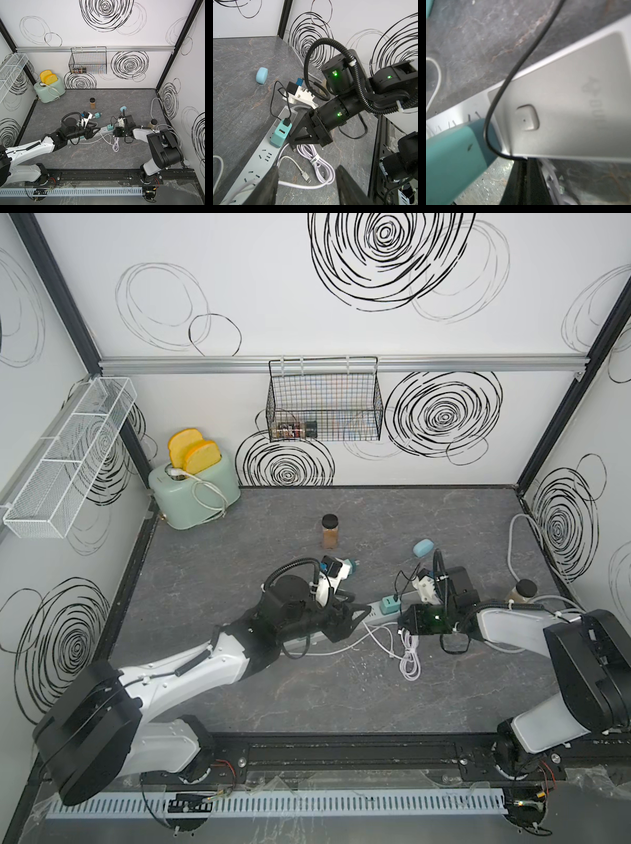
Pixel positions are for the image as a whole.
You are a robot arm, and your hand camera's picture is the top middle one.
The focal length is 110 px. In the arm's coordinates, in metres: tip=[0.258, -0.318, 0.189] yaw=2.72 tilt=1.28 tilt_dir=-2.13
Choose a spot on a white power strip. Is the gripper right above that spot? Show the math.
White power strip: at (258, 156)
Spot straight below the gripper: (267, 200)
Offset right in the picture ≈ -0.036 m
Offset up in the picture ≈ 0.061 m
Picture right, in the arm's axes = (cos(yaw), sin(yaw)) = (cos(2.72), sin(2.72)) = (-0.912, 0.409)
Picture up, in the arm's axes = (-sin(yaw), cos(yaw)) = (-0.409, -0.912)
Move = offset right · picture right + offset up · picture up = -0.036 · (-0.912, 0.409) + 0.061 · (-0.409, -0.912) = (0.008, -0.070) m
Target = tip + move = (0.258, -0.318) + (0.008, -0.070) = (0.266, -0.388) m
Length of the move = √(0.008² + (-0.070)²) = 0.070 m
Lined up (within 0.02 m)? 0.070 ≥ 0.02, so no
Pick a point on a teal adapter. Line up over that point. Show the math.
Teal adapter: at (280, 134)
Spot straight below the gripper: (267, 200)
Offset right in the picture ≈ -0.009 m, ignoring height (the point only appears right of the landing spot because of the viewpoint)
Offset up in the picture ≈ 0.087 m
Picture right, in the arm's axes = (cos(yaw), sin(yaw)) = (cos(2.72), sin(2.72)) = (-0.912, 0.409)
Picture up, in the arm's axes = (-sin(yaw), cos(yaw)) = (-0.409, -0.912)
Move = offset right · picture right + offset up · picture up = -0.009 · (-0.912, 0.409) + 0.087 · (-0.409, -0.912) = (-0.027, -0.083) m
Target = tip + move = (0.258, -0.318) + (-0.027, -0.083) = (0.231, -0.401) m
Length of the move = √((-0.027)² + (-0.083)²) = 0.087 m
Lined up already (within 0.02 m)? 0.087 ≥ 0.02, so no
